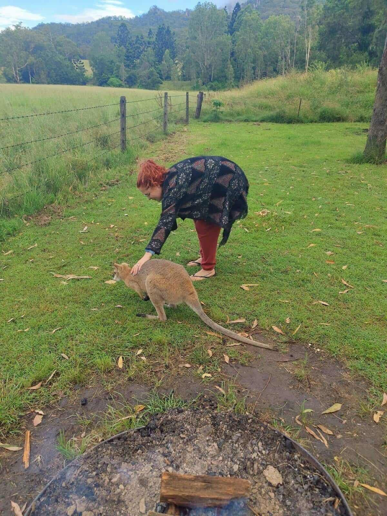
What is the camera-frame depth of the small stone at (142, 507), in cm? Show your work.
Opposite edges: (142, 498), (142, 514)
Actual size parallel to the image plane ≈ 9.5 cm
Size in pixels = 514 − 498 = 16 px
Focal length ≈ 330 px
Distance = focal length × actual size ÷ size in pixels = 330 × 9.5 ÷ 16 = 195.9 cm
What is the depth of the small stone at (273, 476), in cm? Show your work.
Opposite edges: (267, 466), (282, 484)
Actual size parallel to the image plane ≈ 15.0 cm
Size in pixels = √((282 − 267)² + (484 − 466)²) = 23 px
Distance = focal length × actual size ÷ size in pixels = 330 × 15.0 ÷ 23 = 215.2 cm
